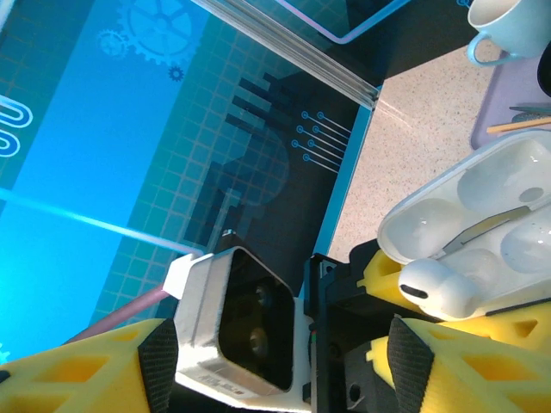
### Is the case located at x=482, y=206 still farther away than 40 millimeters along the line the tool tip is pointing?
No.

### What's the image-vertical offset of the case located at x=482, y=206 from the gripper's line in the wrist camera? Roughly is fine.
Up by 29 millimeters.

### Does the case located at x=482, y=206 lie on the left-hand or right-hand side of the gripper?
Right.

